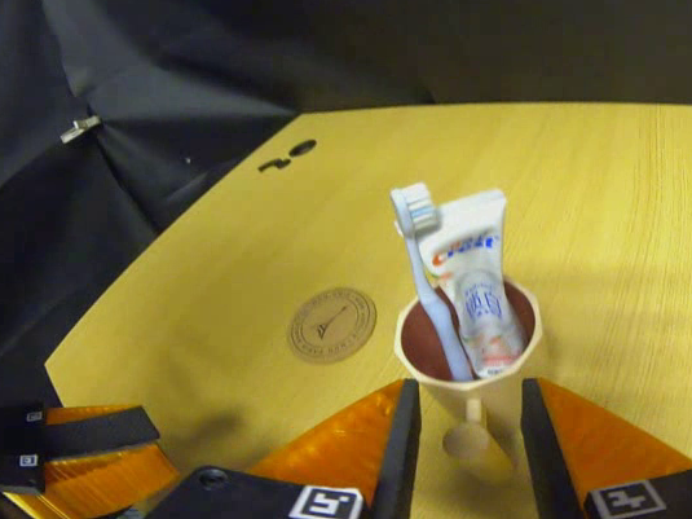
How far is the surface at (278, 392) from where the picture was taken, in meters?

0.343 m.

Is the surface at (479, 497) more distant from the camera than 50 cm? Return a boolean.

False

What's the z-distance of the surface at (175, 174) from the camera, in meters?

0.906 m.

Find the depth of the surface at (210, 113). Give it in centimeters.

78.8 cm.

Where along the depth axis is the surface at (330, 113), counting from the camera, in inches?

31.4 in.

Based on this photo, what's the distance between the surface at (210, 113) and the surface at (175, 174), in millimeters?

201 mm.

